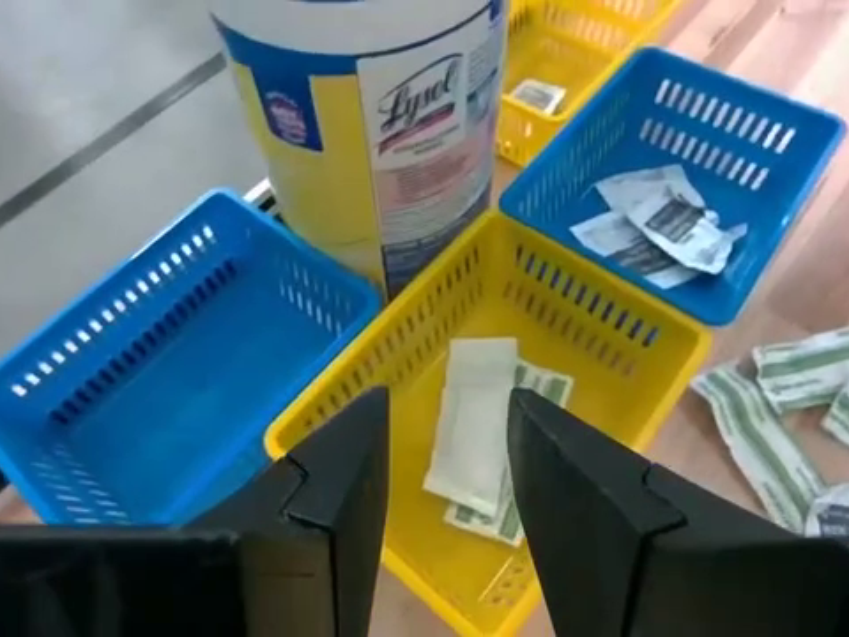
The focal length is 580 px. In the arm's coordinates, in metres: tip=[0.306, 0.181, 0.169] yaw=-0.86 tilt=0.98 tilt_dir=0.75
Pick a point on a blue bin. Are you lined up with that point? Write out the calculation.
Blue bin: at (119, 416)
Where the gripper would land, going straight down: (449, 593)
Offset right in the image ≈ -0.162 m
Offset up in the image ≈ 0.081 m
Image right, in the arm's axes = (cos(yaw), sin(yaw)) = (cos(-0.86), sin(-0.86)) = (0.652, -0.758)
Image up, in the arm's axes = (-sin(yaw), cos(yaw)) = (0.758, 0.652)
Move = offset right · image right + offset up · image up = -0.162 · (0.652, -0.758) + 0.081 · (0.758, 0.652) = (-0.044, 0.176) m
New position = tip + move = (0.306, 0.181) + (-0.044, 0.176) = (0.262, 0.357) m
Distance to move = √((-0.044)² + 0.176²) = 0.181 m
Lined up (within 0.02 m)? 0.181 ≥ 0.02, so no
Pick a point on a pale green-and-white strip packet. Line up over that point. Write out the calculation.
Pale green-and-white strip packet: at (782, 476)
Where the gripper would land, going straight down: (449, 593)
Offset right in the image ≈ 0.151 m
Offset up in the image ≈ 0.045 m
Image right, in the arm's axes = (cos(yaw), sin(yaw)) = (cos(-0.86), sin(-0.86)) = (0.652, -0.758)
Image up, in the arm's axes = (-sin(yaw), cos(yaw)) = (0.758, 0.652)
Move = offset right · image right + offset up · image up = 0.151 · (0.652, -0.758) + 0.045 · (0.758, 0.652) = (0.133, -0.085) m
New position = tip + move = (0.306, 0.181) + (0.133, -0.085) = (0.439, 0.096) m
Distance to move = √(0.133² + (-0.085)²) = 0.158 m
Lined up before the move (within 0.02 m)? 0.158 ≥ 0.02, so no
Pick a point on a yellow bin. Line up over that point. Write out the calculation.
Yellow bin: at (508, 285)
Where the gripper would land, going straight down: (449, 593)
Offset right in the image ≈ 0.036 m
Offset up in the image ≈ 0.142 m
Image right, in the arm's axes = (cos(yaw), sin(yaw)) = (cos(-0.86), sin(-0.86)) = (0.652, -0.758)
Image up, in the arm's axes = (-sin(yaw), cos(yaw)) = (0.758, 0.652)
Move = offset right · image right + offset up · image up = 0.036 · (0.652, -0.758) + 0.142 · (0.758, 0.652) = (0.131, 0.065) m
New position = tip + move = (0.306, 0.181) + (0.131, 0.065) = (0.437, 0.246) m
Distance to move = √(0.131² + 0.065²) = 0.146 m
Lined up before the move (within 0.02 m)? 0.146 ≥ 0.02, so no
